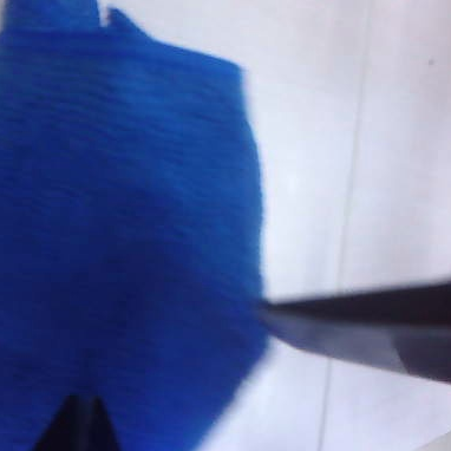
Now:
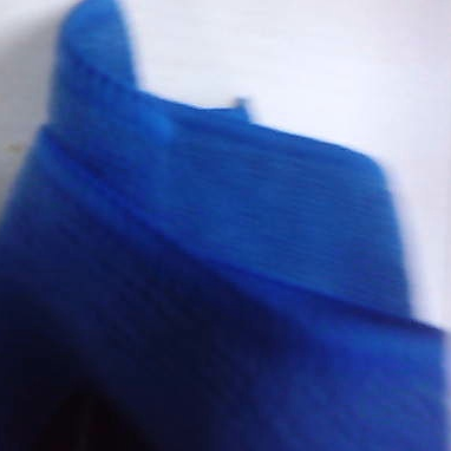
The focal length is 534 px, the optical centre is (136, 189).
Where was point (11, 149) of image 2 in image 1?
hidden
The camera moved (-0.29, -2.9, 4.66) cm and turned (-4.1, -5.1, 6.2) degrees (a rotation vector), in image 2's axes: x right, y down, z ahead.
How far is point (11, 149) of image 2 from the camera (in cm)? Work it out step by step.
Match in image 1: hidden, so can't triangulate
Depth: about 12.6 cm
